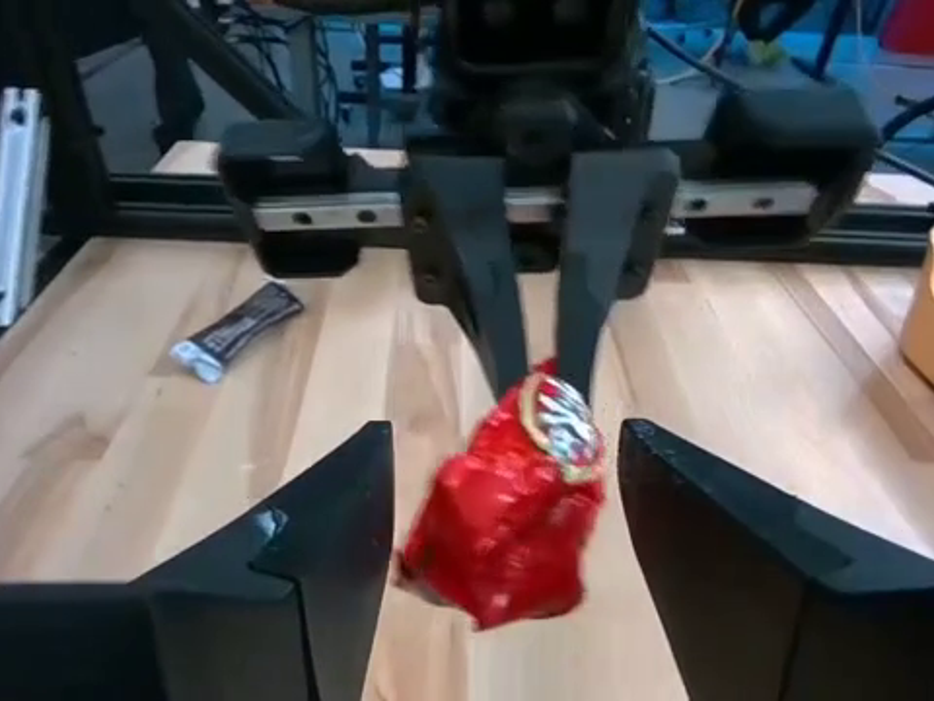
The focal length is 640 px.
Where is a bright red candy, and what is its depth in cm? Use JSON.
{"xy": [508, 515], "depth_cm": 9.3}
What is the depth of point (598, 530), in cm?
28.9
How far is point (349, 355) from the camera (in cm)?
37.8
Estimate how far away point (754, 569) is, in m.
0.07
